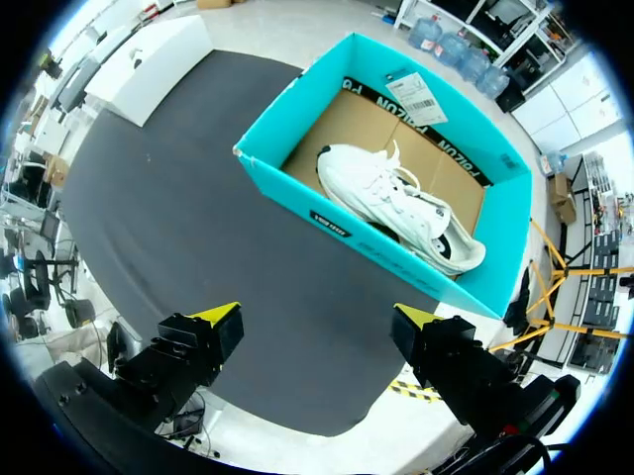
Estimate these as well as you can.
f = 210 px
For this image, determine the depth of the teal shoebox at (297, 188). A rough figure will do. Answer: Looking through the camera, the teal shoebox at (297, 188) is about 0.19 m away.
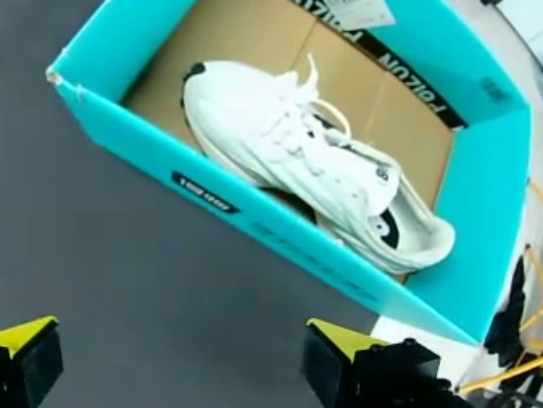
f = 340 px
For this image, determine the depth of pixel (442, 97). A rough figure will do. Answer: Looking through the camera, pixel (442, 97) is about 0.41 m away.
